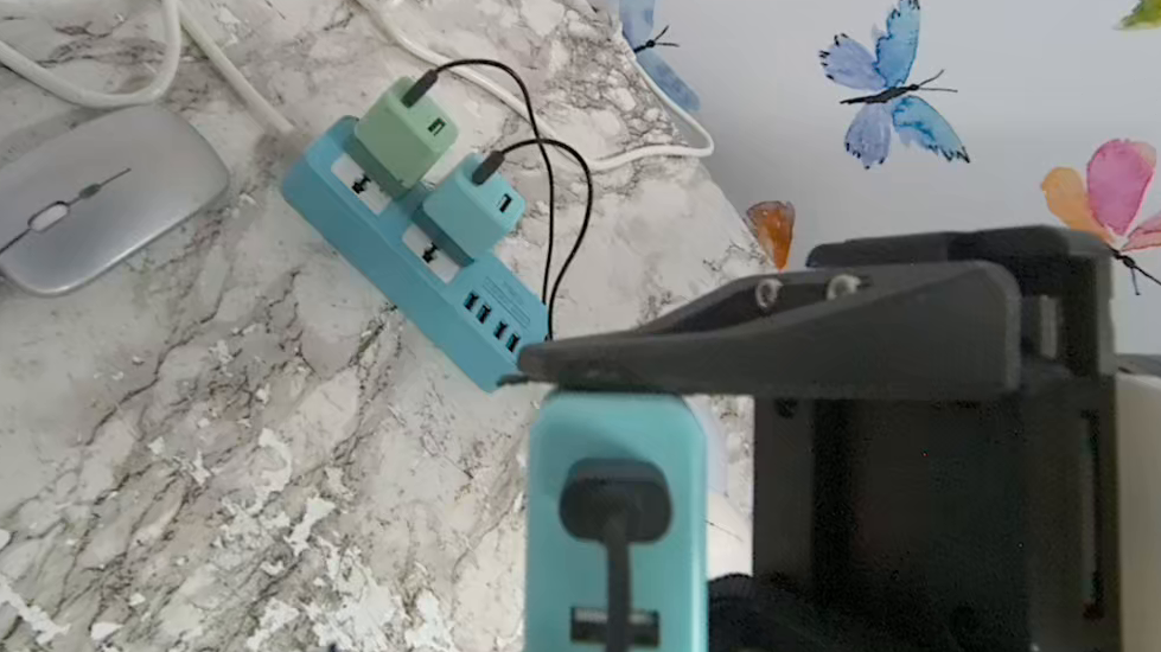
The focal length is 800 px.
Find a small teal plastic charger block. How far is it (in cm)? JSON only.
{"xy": [649, 429], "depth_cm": 11.1}
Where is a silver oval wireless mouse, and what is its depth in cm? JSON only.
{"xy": [80, 202], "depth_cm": 33.0}
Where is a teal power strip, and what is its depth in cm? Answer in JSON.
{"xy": [467, 305], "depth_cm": 42.9}
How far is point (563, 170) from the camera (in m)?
0.579
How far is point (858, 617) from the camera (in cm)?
15.4
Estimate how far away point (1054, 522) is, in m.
0.126
